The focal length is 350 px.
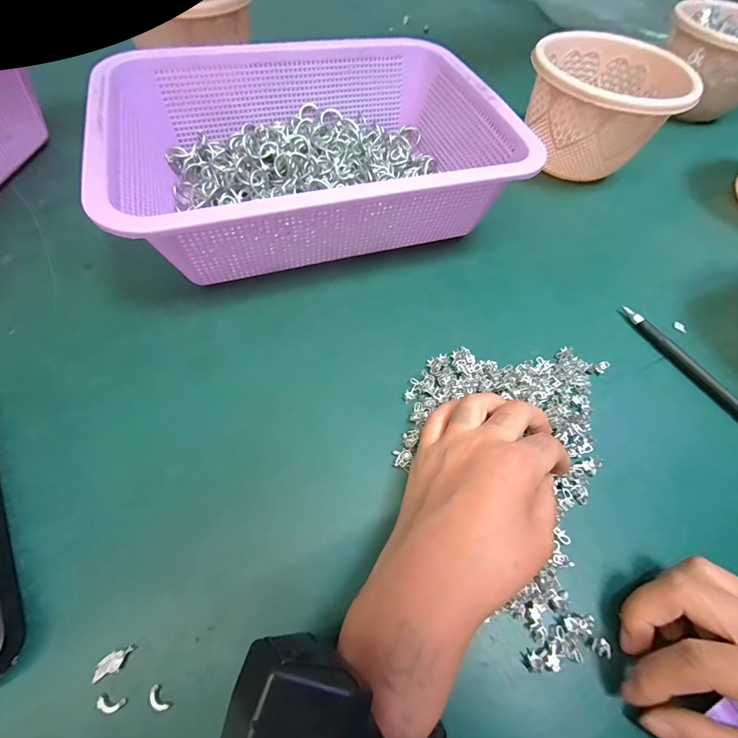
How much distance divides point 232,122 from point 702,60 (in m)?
0.54

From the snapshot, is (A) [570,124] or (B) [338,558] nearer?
(B) [338,558]

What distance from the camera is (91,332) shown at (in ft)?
0.80

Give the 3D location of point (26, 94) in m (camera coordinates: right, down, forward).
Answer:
(-0.305, -0.244, 0.307)

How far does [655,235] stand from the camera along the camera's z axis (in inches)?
13.01

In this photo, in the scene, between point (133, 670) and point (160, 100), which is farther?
point (160, 100)

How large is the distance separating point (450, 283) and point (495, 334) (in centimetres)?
5.9

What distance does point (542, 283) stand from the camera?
300 mm

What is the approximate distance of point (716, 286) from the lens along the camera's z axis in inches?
12.05

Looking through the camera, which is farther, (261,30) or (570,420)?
(261,30)

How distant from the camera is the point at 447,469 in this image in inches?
6.53

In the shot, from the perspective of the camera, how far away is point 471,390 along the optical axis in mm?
227

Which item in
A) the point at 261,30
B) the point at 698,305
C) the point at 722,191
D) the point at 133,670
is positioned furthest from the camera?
the point at 261,30

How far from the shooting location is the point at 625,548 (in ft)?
0.64

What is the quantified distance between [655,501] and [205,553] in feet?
0.87

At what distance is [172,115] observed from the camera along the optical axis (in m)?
0.31

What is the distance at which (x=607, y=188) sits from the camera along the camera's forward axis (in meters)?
0.36

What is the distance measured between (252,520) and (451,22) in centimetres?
83.7

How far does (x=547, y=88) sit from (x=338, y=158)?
0.20 m

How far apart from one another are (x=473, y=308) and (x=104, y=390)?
0.27m

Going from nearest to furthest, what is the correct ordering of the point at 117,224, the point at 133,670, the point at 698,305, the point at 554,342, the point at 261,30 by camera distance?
the point at 133,670 → the point at 117,224 → the point at 554,342 → the point at 698,305 → the point at 261,30

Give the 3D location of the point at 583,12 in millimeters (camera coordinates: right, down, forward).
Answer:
(362, -601, 582)

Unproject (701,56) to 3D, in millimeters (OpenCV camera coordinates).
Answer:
(384, -361, 399)
